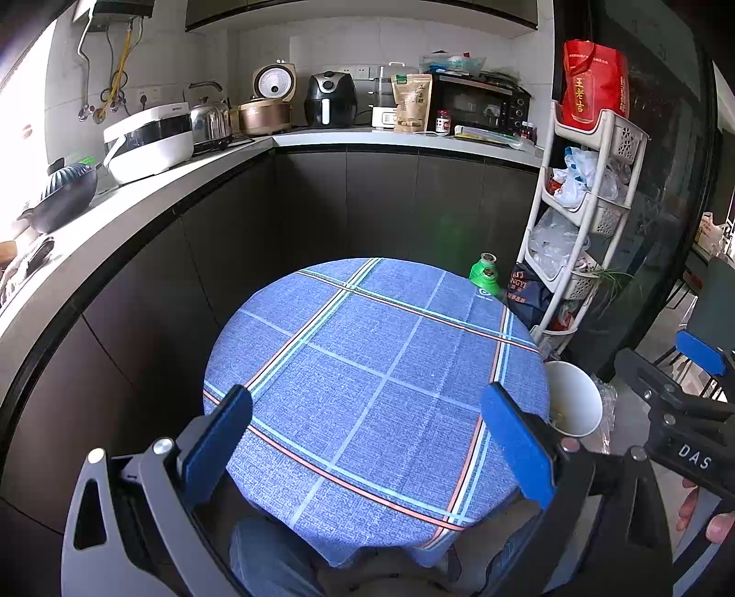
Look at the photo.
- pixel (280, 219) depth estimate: 1216 millimeters
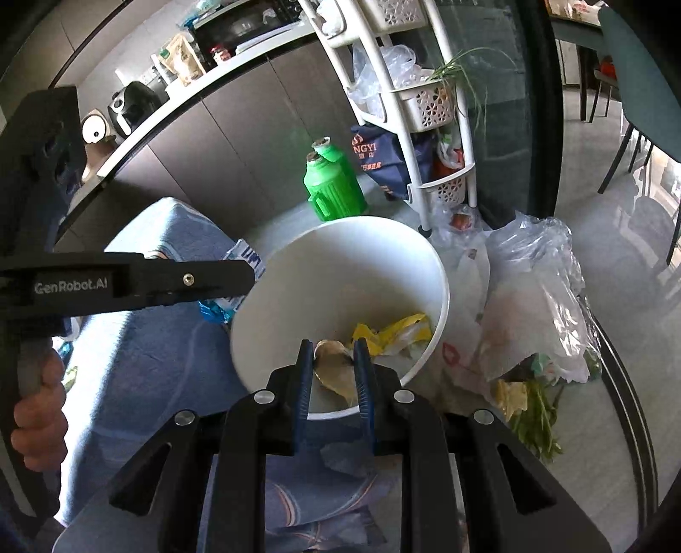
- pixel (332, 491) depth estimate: 303 millimeters
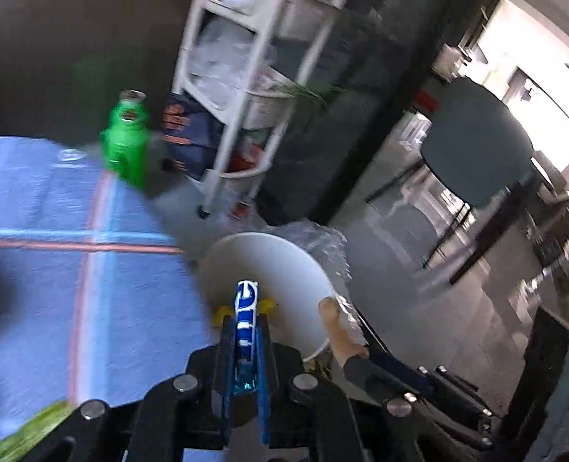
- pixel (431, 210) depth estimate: 2015 millimeters
